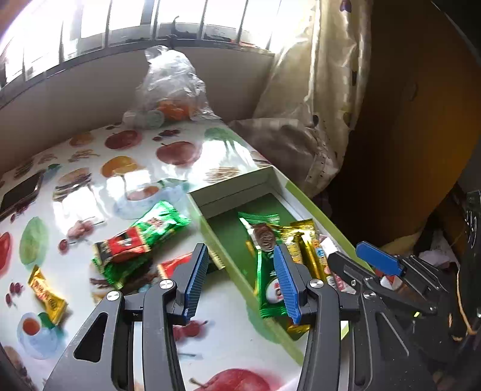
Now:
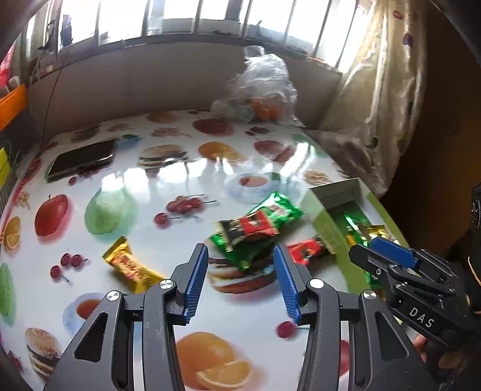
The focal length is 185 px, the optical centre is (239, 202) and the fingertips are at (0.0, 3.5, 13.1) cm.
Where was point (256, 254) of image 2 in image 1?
[129, 274]
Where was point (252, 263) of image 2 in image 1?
[125, 283]
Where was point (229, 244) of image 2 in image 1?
[102, 266]
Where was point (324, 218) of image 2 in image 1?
[204, 226]
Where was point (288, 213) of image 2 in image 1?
[167, 225]
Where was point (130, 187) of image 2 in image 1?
[45, 218]
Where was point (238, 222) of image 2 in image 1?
[107, 243]
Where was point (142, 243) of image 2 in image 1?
[51, 269]
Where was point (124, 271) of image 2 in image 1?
[37, 293]
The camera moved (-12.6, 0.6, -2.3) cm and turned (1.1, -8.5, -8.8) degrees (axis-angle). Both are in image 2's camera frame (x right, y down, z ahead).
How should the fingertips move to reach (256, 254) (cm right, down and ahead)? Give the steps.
In image 1: (129, 274)
Lens distortion: too large to triangulate
Depth by eye ~ 20.4 cm
Right of the camera ~ 2.0 cm
Down from the camera ~ 6.0 cm
Offset = (right, down, depth) - fingertips = (2.0, 6.0, 20.4) - (0.0, 3.5, 13.1) = (2.0, 2.5, 7.3) cm
Would the fingertips close on that exact spot? no
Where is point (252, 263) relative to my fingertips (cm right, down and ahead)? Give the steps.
In image 1: (125, 283)
Lens distortion: too large to triangulate
Depth by eye ~ 20.4 cm
Right of the camera ~ 1.5 cm
Down from the camera ~ 7.0 cm
Offset = (right, down, depth) - fingertips = (1.5, 7.0, 20.4) - (0.0, 3.5, 13.1) = (1.5, 3.5, 7.3) cm
Would the fingertips close on that exact spot? no
